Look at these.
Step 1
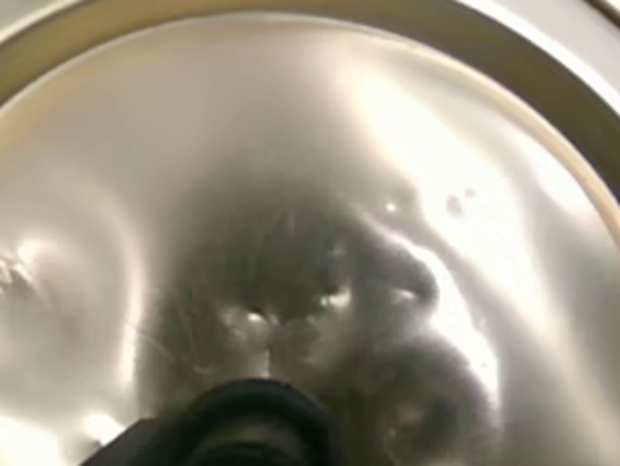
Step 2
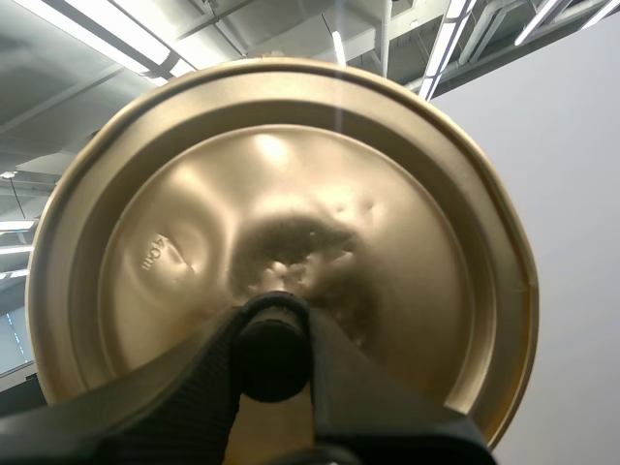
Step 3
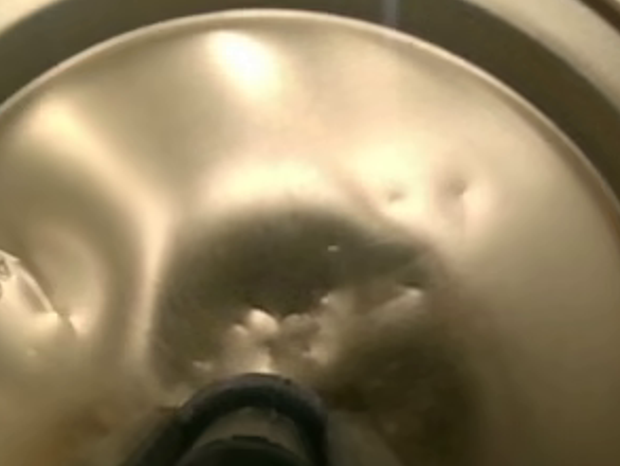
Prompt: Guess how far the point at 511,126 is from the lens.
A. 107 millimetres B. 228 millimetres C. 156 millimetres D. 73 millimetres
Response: C.

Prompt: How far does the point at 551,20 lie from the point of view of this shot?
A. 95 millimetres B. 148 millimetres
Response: B.

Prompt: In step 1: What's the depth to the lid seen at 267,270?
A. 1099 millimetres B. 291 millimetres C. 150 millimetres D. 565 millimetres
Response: C.

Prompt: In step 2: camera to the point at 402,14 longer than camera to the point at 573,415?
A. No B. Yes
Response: B.

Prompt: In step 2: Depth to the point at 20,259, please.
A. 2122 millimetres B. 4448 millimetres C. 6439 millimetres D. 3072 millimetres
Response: B.

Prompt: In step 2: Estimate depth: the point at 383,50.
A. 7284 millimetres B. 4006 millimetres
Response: B.

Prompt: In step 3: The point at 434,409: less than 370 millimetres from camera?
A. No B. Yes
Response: B.

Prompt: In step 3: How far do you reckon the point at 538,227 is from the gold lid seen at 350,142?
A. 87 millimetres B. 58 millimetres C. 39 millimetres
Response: C.

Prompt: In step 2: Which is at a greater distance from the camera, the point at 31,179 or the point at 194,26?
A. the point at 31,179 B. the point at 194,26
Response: A.

